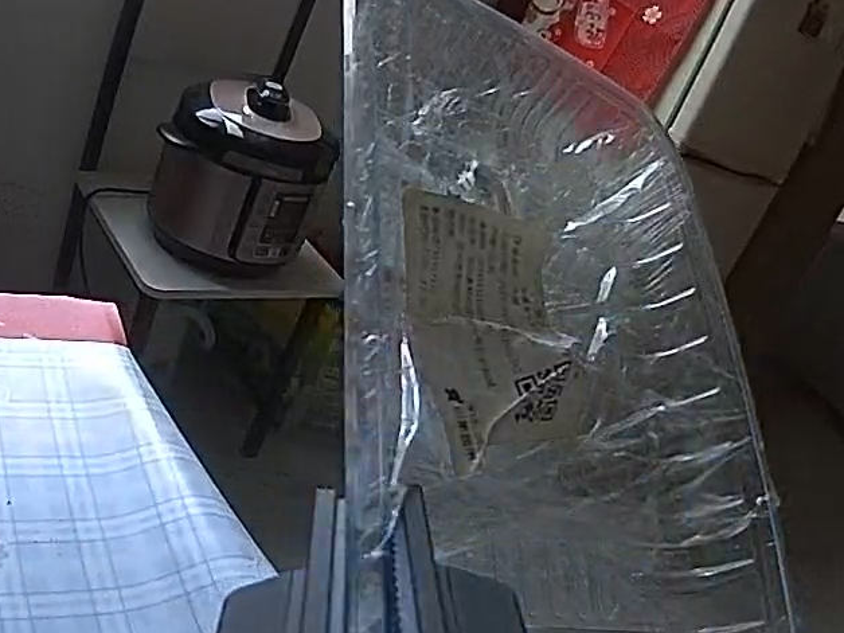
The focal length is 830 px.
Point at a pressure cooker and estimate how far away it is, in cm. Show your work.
Location: (243, 157)
Endpoints: (196, 264), (275, 80)
Size in pixels = sqrt((275 - 196)^2 + (264 - 80)^2) = 200 px
Actual size: about 31.4 cm
Depth = focal length * actual size / size in pixels = 830 * 31.4 / 200 = 130.3 cm
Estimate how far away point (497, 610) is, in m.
0.094
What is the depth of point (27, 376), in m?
0.522
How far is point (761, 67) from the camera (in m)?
1.333
